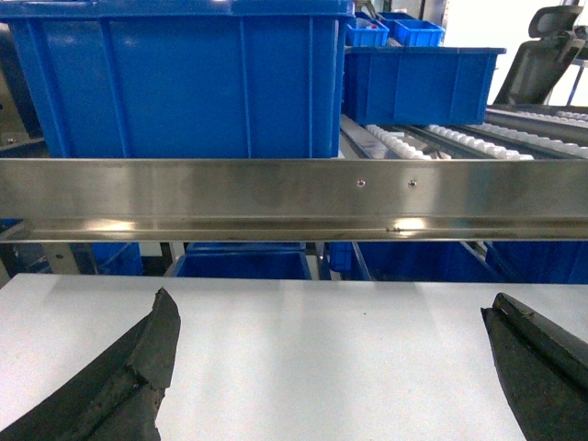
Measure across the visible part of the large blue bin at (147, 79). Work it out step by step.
Actual span ≈ 32.2 cm
Endpoints: (26, 79), (337, 79)
Span in the image = 337 − 26 = 311 px
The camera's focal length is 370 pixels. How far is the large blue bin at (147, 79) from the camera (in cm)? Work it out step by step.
Depth = focal length × actual span ÷ span in the image = 370 × 32.2 ÷ 311 = 38.3 cm
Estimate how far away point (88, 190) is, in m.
0.414
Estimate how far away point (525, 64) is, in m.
1.990
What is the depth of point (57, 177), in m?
0.407
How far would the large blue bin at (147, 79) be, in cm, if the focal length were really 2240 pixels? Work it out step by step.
Depth = focal length × actual span ÷ span in the image = 2240 × 32.2 ÷ 311 = 231.9 cm
